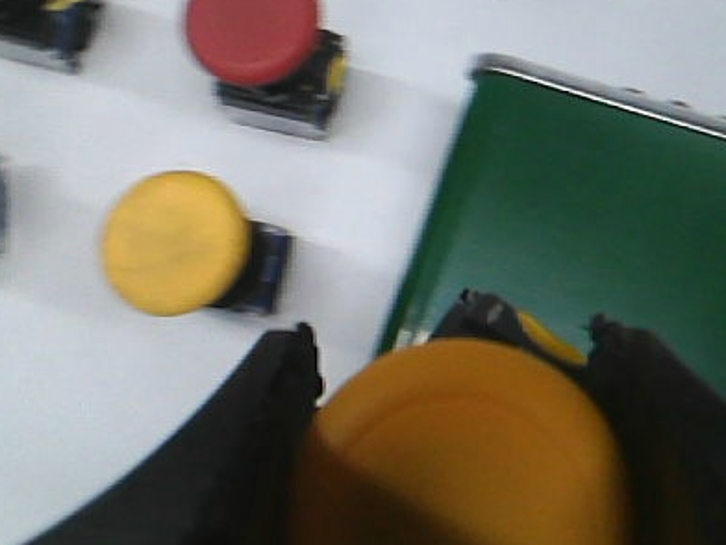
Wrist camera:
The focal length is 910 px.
Operator: Jaw opening for the yellow button at (178,232) (millimetres)?
Robot: Approximately 37 mm.
Operator: Tell me how far into the scene the red button at (252,15) sits, measured from the camera. Measure in millimetres.
Robot: Approximately 249 mm.
